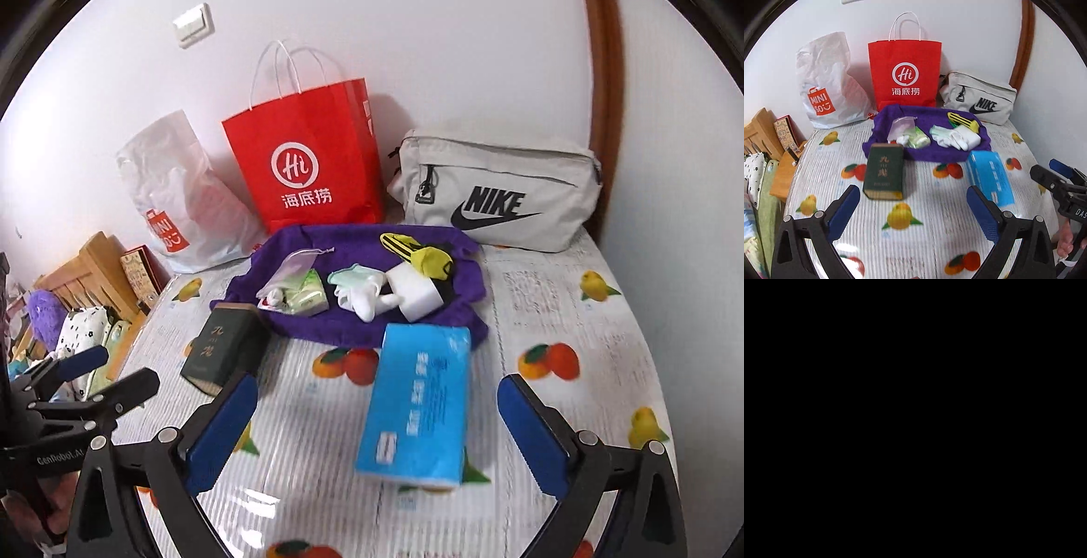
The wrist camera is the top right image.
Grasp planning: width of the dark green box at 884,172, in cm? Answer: 7.7 cm.
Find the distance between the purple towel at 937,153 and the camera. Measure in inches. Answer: 13.0 in.
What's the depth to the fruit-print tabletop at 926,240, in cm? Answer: 22.1 cm.
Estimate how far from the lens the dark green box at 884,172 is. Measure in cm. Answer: 25.6 cm.
